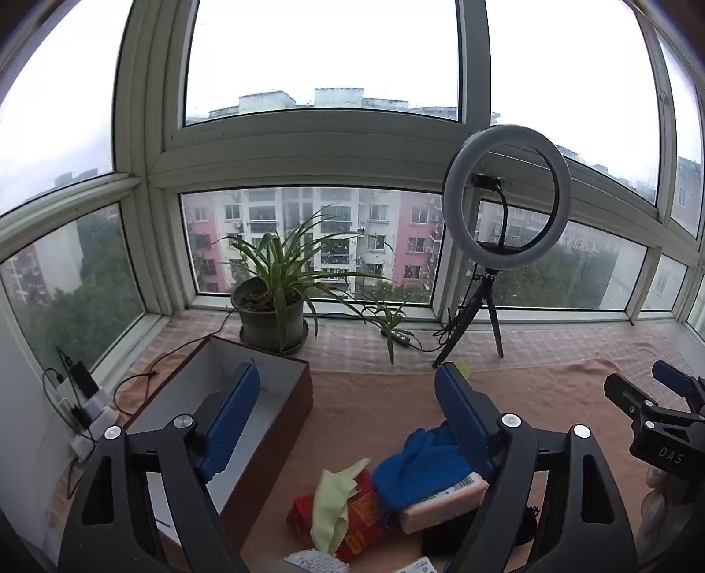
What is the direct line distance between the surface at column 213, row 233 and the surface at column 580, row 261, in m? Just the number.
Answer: 1.039
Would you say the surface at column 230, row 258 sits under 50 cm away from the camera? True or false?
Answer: false
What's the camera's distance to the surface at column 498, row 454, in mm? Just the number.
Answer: 61
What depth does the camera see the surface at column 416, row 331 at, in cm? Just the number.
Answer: 61.9
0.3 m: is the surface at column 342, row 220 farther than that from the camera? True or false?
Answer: true
